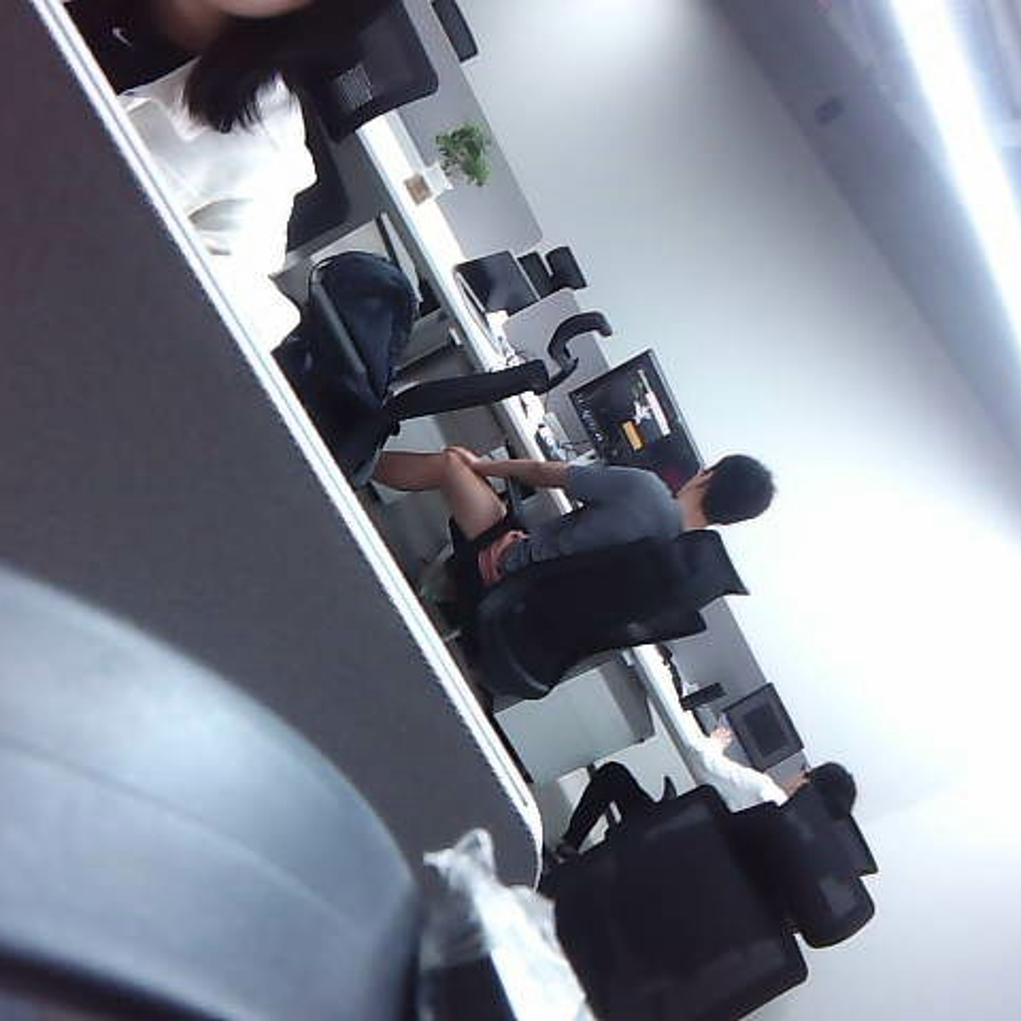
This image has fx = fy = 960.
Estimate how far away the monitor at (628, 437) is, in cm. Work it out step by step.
True span ~ 31.9 cm
Endpoints: (599, 452), (677, 413)
Span in pixels = sqrt((677 - 599)**2 + (452 - 413)**2) = 87 px
Distance from the camera = focal length * true span / span in pixels = 960 * 31.9 / 87 = 352.0 cm
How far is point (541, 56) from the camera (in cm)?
461.7
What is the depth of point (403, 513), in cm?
341.1
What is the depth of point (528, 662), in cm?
297.4
